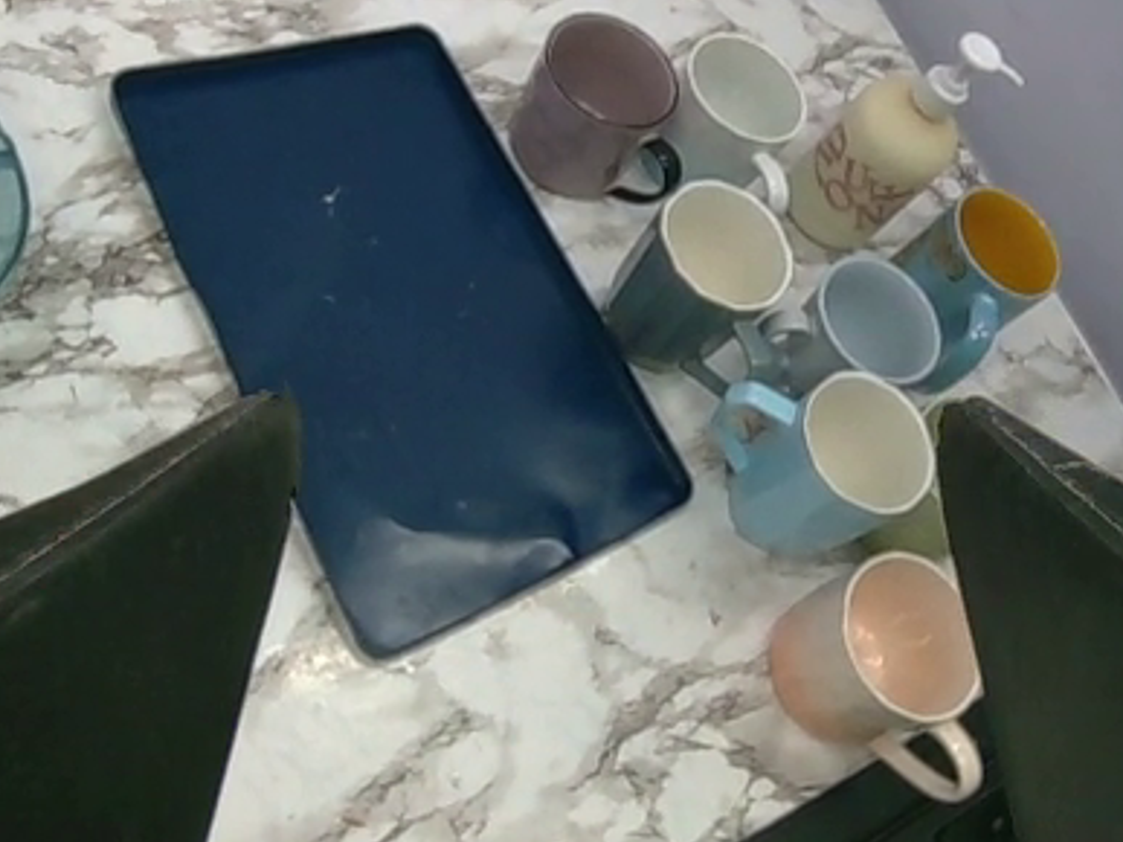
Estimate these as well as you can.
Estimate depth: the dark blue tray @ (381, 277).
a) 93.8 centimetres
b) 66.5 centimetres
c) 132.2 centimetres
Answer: b
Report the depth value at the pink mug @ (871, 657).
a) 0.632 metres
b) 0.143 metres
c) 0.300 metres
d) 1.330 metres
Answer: a
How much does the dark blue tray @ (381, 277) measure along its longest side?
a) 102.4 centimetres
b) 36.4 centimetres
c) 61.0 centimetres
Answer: b
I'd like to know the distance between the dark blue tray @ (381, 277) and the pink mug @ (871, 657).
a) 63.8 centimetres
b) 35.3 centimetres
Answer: b
